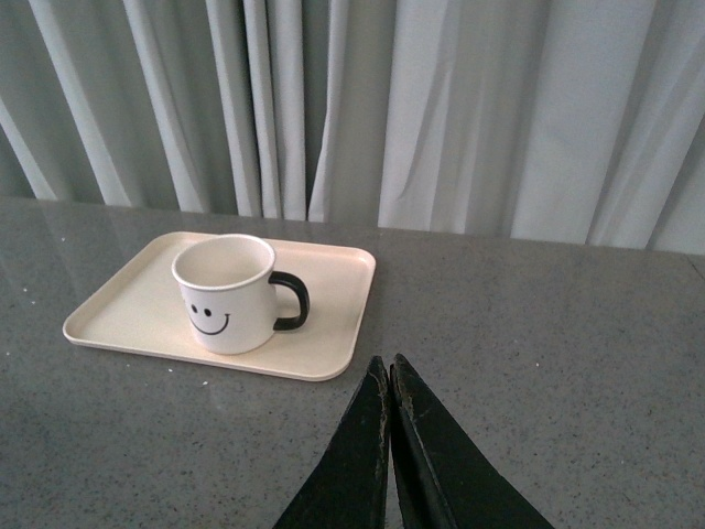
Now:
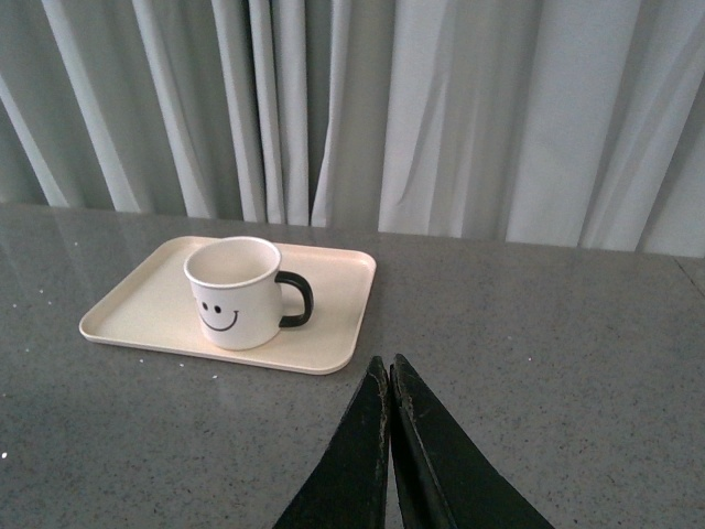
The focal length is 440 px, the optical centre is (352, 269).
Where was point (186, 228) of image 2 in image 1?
[178, 223]
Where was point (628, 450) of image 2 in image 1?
[643, 465]
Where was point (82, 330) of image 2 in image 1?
[65, 332]
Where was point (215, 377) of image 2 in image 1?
[205, 383]
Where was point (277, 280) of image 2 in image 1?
[270, 281]
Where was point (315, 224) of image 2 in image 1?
[313, 219]
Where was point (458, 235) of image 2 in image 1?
[461, 231]
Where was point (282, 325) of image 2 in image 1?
[277, 328]
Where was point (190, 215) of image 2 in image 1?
[182, 209]
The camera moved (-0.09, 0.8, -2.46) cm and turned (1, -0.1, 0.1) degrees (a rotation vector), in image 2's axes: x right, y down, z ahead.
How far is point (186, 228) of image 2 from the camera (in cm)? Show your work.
In image 1: (178, 223)
Lens distortion: small
Without the rotation = (178, 223) rotated by (-1, 0.1, -0.1) degrees = (179, 231)
Shift in x = 179 - 186 = -7 px, too small to triangulate
Depth by eye: about 70.2 cm
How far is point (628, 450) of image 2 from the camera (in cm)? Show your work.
In image 1: (643, 465)
Lens distortion: small
Without the rotation = (643, 465) rotated by (-1, 0.1, -0.1) degrees = (647, 474)
Shift in y = 474 - 450 = 24 px
Pixels from centre = 474 - 269 = 205 px
Depth = (focal length * move down - pixels from centre * move ahead) / shift = (440 * 0.8 - 205 * (-2.46)) / 24 = (352 - (-504.3)) / 24 = 856.3 / 24 = 35.7 cm
